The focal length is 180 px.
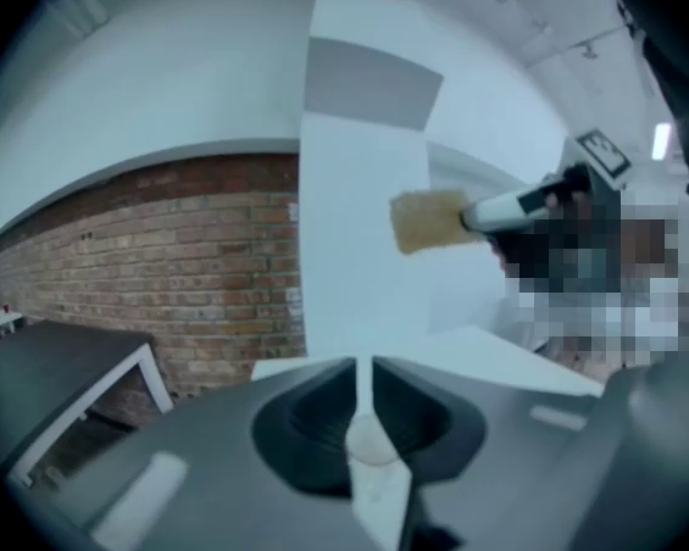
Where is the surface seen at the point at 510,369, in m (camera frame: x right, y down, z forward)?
(0.438, 0.265, 0.352)

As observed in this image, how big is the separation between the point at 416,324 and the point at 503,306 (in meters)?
0.87

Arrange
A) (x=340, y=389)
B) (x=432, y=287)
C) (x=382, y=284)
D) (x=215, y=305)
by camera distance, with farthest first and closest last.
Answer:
1. (x=432, y=287)
2. (x=215, y=305)
3. (x=382, y=284)
4. (x=340, y=389)

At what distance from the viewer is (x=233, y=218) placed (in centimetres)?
59.3

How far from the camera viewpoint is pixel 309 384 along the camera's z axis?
76mm

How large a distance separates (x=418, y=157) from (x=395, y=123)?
0.14m

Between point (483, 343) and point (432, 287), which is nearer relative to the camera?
point (483, 343)

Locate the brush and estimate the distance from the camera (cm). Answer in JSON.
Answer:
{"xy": [429, 220], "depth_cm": 15.3}

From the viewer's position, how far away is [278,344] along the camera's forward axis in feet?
2.28

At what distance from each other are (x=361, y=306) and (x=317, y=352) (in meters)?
0.19

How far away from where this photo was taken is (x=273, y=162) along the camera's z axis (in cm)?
58.6

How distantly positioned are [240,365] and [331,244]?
2.058 ft

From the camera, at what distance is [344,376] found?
0.10m

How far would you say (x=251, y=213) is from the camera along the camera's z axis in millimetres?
604

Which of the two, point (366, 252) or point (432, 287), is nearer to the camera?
point (366, 252)

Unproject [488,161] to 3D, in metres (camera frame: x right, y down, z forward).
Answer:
(0.655, -0.525, 0.605)

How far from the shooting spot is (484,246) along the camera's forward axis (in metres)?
0.85

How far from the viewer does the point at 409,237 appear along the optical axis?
0.17 meters
